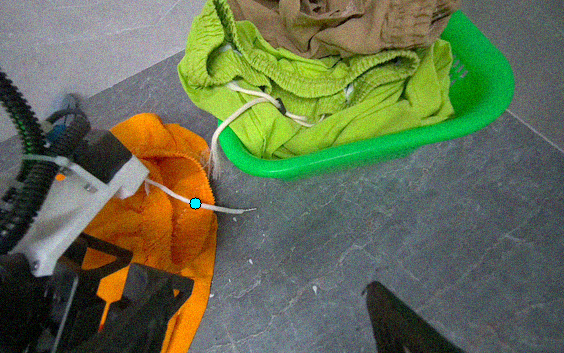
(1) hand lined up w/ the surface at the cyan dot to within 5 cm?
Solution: nope
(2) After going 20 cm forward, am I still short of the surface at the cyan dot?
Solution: nope
